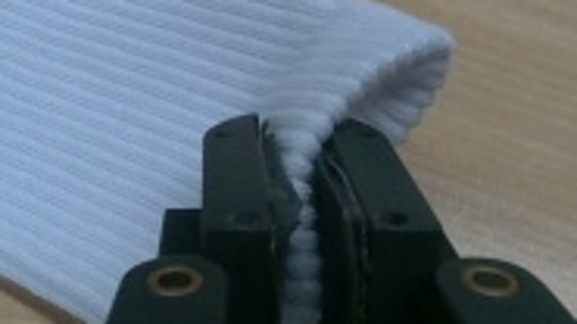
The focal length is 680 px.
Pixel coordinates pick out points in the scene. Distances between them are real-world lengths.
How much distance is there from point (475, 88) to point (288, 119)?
69 millimetres

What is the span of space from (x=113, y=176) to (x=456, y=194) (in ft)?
0.23

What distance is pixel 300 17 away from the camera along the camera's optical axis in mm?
113

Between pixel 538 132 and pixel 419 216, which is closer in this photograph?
pixel 419 216

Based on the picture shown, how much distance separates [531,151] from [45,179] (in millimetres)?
97

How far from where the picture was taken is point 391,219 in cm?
7.8

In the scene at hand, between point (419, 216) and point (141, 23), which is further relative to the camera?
point (141, 23)

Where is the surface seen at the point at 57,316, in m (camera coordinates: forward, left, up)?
(0.116, 0.040, -0.027)

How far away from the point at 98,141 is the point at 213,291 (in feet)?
0.20

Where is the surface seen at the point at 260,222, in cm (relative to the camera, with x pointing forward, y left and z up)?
(7.6, 0.3, -0.7)

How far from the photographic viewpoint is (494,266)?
7.6cm

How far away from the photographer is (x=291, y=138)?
0.303 ft

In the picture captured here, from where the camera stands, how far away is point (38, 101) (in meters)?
0.13

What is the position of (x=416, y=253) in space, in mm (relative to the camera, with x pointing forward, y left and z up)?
(75, -14, -10)

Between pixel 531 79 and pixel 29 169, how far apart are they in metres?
0.11

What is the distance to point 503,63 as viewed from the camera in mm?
152

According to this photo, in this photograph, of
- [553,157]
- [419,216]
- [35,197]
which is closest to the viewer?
[419,216]

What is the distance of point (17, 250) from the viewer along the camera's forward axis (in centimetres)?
11.3

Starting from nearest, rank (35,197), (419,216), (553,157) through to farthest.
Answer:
(419,216), (35,197), (553,157)

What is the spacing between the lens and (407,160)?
14.3 centimetres

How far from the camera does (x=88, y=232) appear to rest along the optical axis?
4.30 inches

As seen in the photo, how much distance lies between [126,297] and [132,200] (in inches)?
1.81
